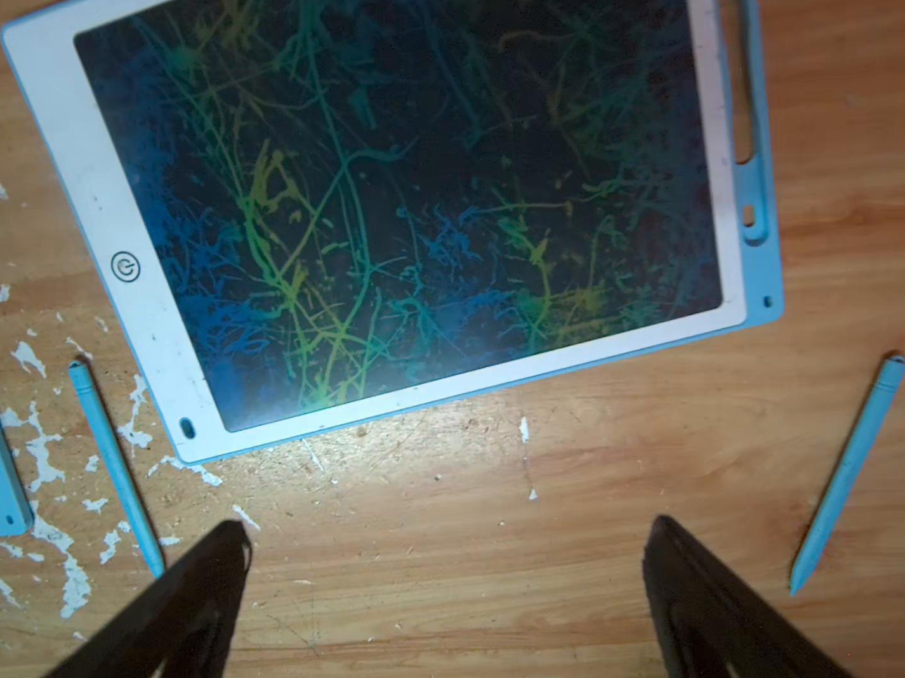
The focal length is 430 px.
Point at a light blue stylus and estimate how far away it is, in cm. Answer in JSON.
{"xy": [893, 367], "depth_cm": 18.5}
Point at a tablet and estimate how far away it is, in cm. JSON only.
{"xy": [411, 193], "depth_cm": 17.9}
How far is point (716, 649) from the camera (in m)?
0.07
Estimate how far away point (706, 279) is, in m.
0.18
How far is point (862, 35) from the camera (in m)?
0.16
